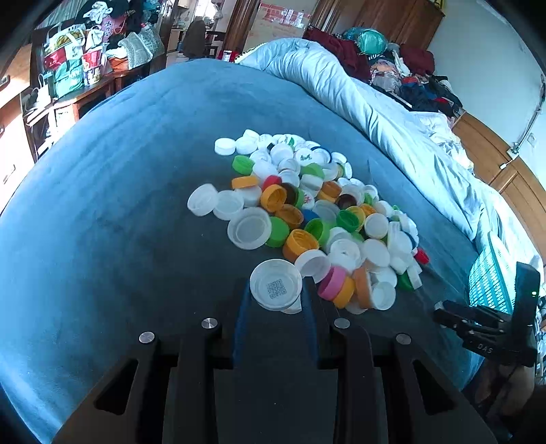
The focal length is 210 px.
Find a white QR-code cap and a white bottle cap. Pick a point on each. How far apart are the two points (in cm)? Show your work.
White QR-code cap: pixel (275, 281), depth ~ 11.9 cm
White bottle cap: pixel (224, 147), depth ~ 27.0 cm
Gap in the image plane ~ 16.1 cm
Depth gap = 27.0 - 11.9 = 15.1 cm
Straight-line distance = sqrt(gap in the image plane**2 + depth gap**2) = sqrt(16.1**2 + 15.1**2) = 22.1 cm
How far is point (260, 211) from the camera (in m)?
0.197
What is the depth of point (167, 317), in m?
0.128
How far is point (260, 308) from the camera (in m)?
0.157
